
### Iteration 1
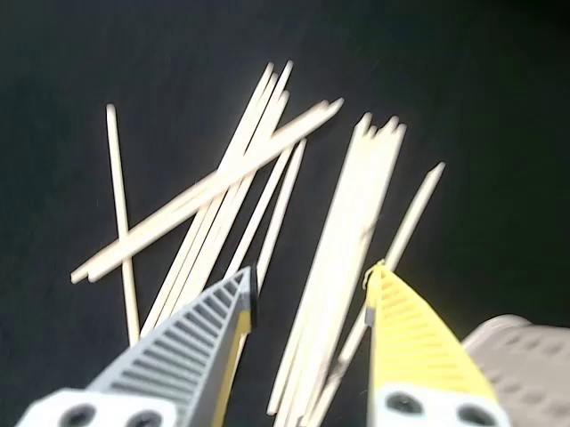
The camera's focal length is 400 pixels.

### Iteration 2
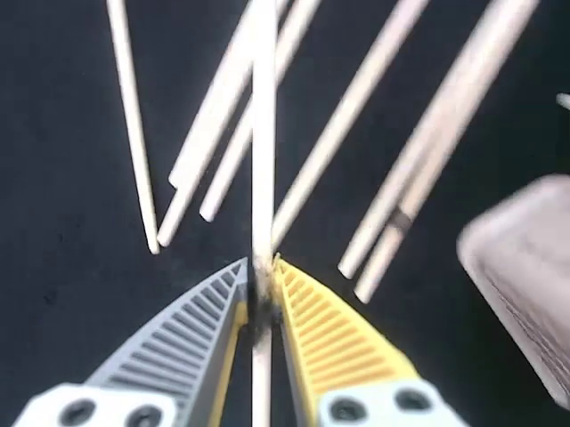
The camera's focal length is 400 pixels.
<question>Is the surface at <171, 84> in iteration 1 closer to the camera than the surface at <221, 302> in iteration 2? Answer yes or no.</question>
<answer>no</answer>

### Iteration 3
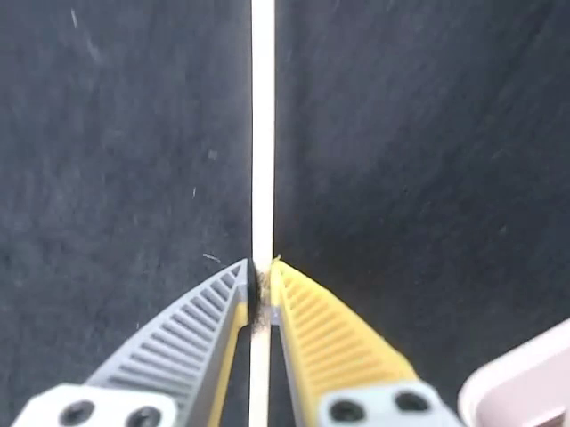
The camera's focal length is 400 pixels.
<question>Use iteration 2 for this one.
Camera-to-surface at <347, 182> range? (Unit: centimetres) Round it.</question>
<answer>21</answer>
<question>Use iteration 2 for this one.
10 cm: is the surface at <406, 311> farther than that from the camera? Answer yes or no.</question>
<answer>yes</answer>
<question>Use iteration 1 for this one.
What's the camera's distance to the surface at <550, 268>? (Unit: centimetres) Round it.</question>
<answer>24</answer>
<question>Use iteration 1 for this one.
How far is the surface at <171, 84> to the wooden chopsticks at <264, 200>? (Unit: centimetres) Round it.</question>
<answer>10</answer>
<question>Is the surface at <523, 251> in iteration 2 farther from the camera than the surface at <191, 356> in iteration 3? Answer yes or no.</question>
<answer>yes</answer>
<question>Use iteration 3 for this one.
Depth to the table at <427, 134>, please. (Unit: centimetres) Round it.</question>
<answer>13</answer>
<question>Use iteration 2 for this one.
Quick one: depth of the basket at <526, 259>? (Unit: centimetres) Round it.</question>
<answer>18</answer>
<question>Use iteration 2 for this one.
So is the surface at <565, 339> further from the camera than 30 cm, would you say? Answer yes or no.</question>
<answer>no</answer>
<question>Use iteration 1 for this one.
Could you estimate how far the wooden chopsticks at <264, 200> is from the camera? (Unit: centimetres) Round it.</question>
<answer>25</answer>
